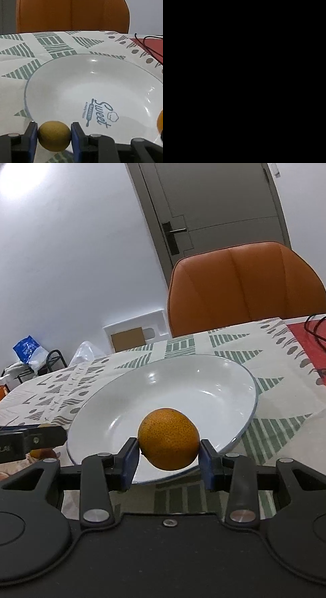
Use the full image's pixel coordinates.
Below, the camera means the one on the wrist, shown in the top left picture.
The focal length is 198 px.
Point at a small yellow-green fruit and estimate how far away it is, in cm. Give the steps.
Pixel: (54, 135)
Edge pixels: (54, 121), (54, 152)
Apparent size = 152 - 121 = 31 px
Actual size ≈ 2.2 cm
Distance from the camera = focal length * actual size / apparent size = 198 * 2.2 / 31 = 14.1 cm
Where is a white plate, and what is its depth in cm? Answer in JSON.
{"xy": [57, 86], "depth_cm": 28.1}
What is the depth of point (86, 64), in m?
0.31
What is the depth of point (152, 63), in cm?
37.2
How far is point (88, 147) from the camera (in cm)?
10.1
